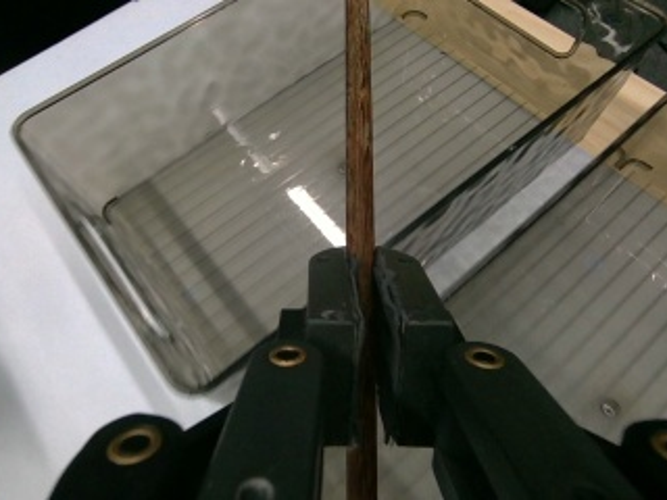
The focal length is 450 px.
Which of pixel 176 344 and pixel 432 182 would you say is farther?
pixel 432 182

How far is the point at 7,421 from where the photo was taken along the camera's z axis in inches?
8.44

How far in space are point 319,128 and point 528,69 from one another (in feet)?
0.434

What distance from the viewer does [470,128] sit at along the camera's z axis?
27.8 cm

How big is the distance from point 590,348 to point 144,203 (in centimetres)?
24.9

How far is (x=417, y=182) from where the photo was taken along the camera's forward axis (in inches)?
10.34

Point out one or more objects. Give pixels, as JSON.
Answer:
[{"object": "chopstick", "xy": [357, 157]}]

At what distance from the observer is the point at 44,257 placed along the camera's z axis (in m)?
0.252

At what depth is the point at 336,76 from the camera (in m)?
0.298

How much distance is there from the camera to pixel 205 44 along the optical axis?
23.4 centimetres

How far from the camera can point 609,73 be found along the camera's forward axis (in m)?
0.197

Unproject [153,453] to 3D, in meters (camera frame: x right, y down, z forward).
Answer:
(-0.022, 0.024, 0.053)

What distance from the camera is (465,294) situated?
0.233 m

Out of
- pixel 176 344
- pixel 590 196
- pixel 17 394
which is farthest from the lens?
pixel 590 196

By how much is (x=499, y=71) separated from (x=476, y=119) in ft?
0.135

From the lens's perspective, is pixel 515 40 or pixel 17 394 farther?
pixel 515 40

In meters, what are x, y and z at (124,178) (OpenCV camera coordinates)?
(-0.122, -0.042, 0.259)

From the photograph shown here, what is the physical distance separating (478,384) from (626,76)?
0.226 metres
